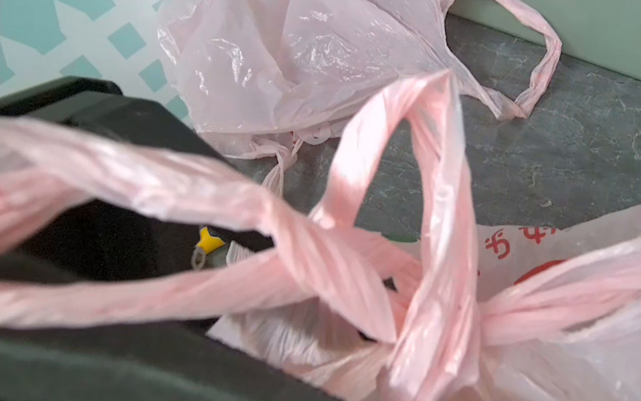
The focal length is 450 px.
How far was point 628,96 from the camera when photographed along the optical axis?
36.2 cm

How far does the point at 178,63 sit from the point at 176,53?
21 millimetres

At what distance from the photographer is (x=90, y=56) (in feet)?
1.851

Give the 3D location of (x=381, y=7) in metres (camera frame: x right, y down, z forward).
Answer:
(0.068, -0.192, 0.474)

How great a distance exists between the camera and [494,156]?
388 millimetres

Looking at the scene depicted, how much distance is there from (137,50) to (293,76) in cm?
21.8

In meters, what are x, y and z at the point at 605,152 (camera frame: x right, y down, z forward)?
(0.243, -0.039, 0.344)

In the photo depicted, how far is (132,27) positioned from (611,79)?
0.526 meters

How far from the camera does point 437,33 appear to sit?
0.421 meters

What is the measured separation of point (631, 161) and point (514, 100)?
12.2 centimetres

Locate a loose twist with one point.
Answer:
(415, 297)

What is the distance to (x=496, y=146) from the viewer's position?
0.392 metres

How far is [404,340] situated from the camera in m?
0.092

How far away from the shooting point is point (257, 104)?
454 mm

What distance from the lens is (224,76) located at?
0.458 meters
